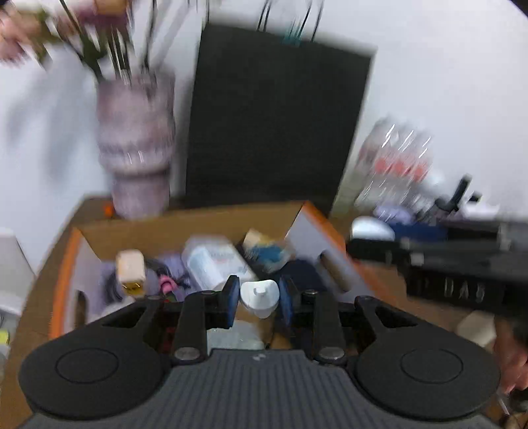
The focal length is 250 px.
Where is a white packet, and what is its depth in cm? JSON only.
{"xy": [216, 260], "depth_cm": 27.5}
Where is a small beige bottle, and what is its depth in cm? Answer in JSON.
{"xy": [131, 269], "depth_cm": 25.3}
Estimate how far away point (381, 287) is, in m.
0.249
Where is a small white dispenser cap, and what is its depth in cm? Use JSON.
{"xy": [260, 296], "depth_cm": 12.8}
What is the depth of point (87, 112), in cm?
35.6
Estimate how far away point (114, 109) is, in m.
0.263
